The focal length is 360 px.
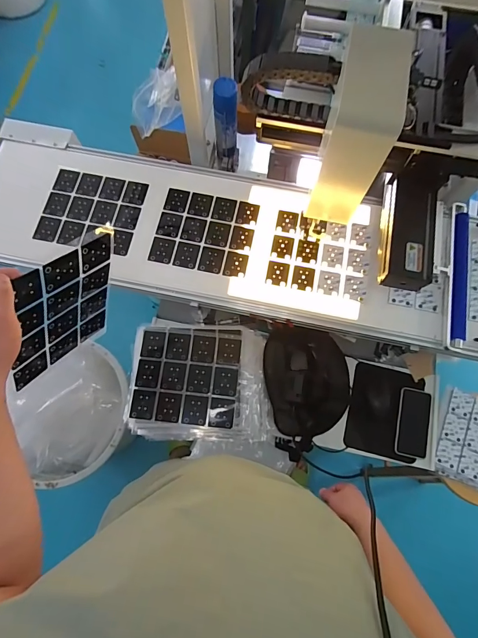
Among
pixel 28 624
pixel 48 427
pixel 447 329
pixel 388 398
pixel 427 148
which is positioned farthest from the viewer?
pixel 48 427

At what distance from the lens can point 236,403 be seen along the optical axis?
32.62 inches

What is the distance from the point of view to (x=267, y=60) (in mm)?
615

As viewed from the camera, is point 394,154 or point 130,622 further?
point 394,154

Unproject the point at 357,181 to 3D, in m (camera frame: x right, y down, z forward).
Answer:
(0.211, -0.245, 0.646)

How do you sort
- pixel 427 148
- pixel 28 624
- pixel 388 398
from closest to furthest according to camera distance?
pixel 28 624
pixel 427 148
pixel 388 398

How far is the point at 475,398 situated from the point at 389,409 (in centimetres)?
29.6

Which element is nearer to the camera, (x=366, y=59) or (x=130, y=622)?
(x=130, y=622)

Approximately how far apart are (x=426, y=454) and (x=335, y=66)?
862 millimetres

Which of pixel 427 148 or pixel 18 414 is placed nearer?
pixel 427 148

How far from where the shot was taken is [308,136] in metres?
0.737

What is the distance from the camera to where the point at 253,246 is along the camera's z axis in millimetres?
870

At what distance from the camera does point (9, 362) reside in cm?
44.0

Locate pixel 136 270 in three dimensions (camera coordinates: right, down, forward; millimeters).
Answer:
(-237, -112, 838)

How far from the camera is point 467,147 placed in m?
0.693

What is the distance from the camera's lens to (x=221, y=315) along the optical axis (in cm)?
99.1

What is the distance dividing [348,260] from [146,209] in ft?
1.691

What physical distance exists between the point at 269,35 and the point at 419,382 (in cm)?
233.5

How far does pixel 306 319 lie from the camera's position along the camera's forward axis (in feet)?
2.795

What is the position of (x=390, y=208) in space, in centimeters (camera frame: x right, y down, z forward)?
(32.5, -23.7, 77.5)

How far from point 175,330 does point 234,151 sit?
0.610 meters

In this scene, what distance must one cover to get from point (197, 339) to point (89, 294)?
291mm

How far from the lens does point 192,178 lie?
93.4 cm
